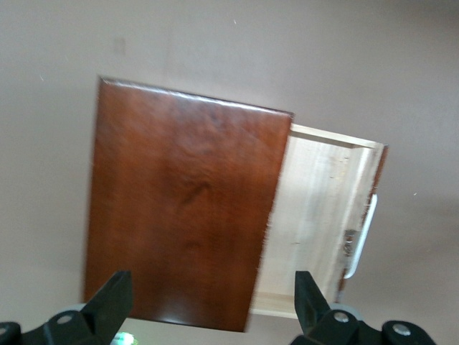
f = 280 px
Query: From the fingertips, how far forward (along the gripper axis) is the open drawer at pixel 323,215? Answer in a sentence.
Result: Ignoring sideways offset, the open drawer at pixel 323,215 is ahead of the fingertips along the tool axis by 33 cm.
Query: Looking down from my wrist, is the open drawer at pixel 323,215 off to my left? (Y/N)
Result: N
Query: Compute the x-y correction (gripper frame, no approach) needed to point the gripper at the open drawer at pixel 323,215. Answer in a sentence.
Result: In the end effector's frame, pointing the fingers straight at the open drawer at pixel 323,215 calls for a shift of 17 cm to the right and 4 cm down.
